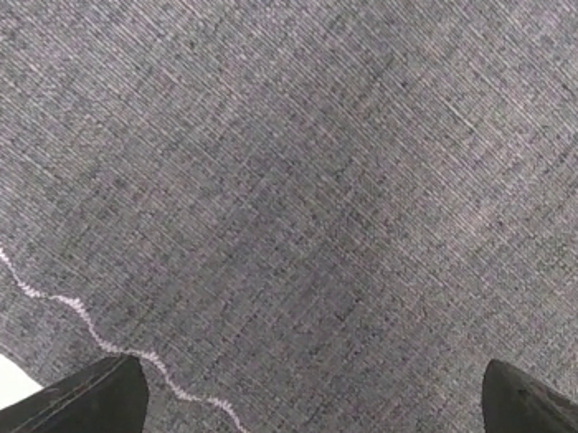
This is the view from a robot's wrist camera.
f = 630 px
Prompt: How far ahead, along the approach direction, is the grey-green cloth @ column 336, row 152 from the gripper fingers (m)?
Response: 0.05 m

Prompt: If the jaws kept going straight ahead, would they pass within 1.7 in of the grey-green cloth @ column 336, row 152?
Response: yes

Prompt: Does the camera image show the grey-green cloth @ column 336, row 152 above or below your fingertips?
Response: above

